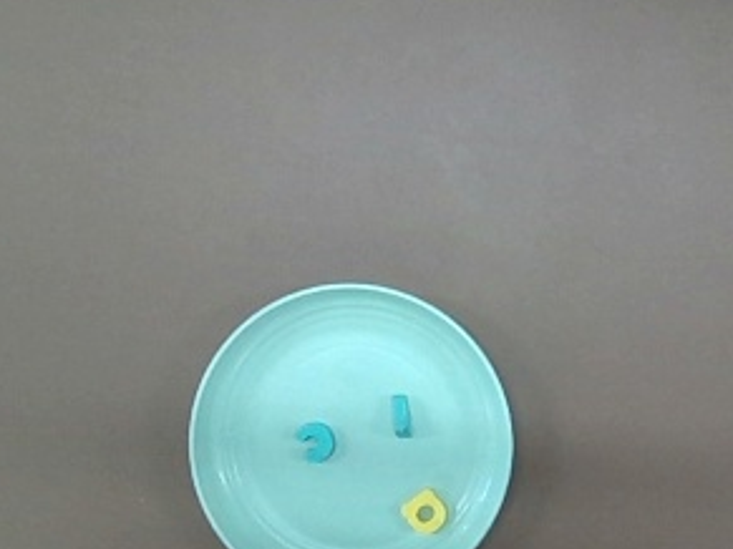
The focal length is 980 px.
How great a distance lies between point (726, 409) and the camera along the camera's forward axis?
593 millimetres

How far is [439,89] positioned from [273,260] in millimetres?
149

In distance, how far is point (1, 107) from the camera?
0.640 m

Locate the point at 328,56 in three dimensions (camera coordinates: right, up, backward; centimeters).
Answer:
(-2.2, 13.6, -61.7)

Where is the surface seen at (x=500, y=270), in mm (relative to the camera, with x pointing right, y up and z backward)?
(84, 2, -608)

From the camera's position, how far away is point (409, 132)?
24.11 inches

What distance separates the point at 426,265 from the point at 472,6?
164mm

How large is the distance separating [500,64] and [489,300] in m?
0.148

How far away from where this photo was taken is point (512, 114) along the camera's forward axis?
0.605 meters

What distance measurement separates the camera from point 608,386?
601 mm

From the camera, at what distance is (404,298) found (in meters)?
0.592

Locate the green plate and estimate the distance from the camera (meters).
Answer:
(278,515), 0.617 meters

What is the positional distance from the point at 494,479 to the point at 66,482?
274 mm

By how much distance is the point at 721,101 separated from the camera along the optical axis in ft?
1.938

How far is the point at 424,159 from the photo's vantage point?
2.007 ft
